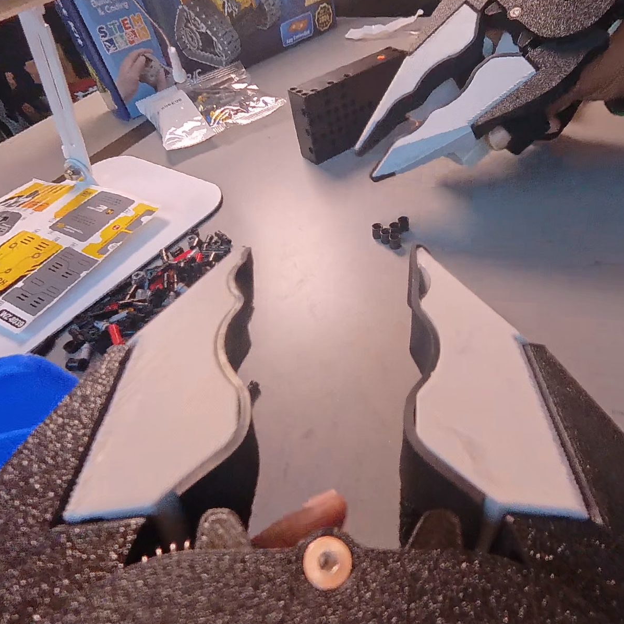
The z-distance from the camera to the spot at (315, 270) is 10.5 inches.
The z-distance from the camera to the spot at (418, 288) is 4.9 inches.
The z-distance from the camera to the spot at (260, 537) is 6.8 inches.
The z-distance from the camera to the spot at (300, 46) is 21.7 inches.
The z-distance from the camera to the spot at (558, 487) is 2.5 inches.
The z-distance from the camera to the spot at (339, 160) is 13.7 inches.
